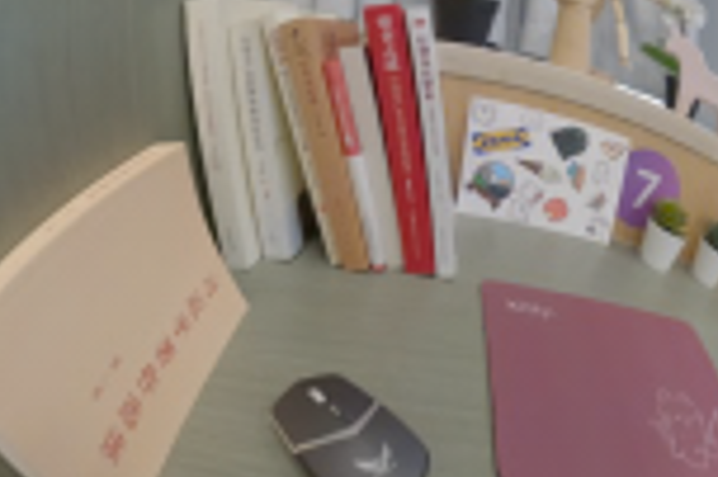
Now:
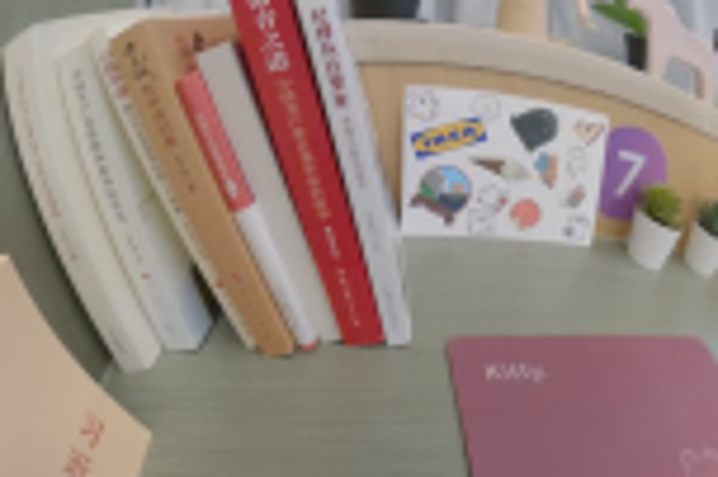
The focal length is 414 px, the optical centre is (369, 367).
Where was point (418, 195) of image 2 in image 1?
[472, 182]
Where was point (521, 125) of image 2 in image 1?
[558, 138]
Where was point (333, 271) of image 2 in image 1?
[406, 211]
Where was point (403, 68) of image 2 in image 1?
[472, 82]
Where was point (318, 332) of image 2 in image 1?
[387, 258]
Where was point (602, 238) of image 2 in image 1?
[619, 240]
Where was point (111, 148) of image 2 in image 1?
[263, 97]
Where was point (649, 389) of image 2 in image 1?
[636, 343]
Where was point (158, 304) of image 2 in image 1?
[269, 218]
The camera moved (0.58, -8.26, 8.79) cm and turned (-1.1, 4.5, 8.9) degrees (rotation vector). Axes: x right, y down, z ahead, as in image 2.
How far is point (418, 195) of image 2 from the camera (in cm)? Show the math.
Match in image 1: (472, 182)
Lens distortion: too large to triangulate
Depth ≈ 37.2 cm
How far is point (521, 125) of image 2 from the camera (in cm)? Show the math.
Match in image 1: (558, 138)
Lens distortion: too large to triangulate
Depth ≈ 32.3 cm
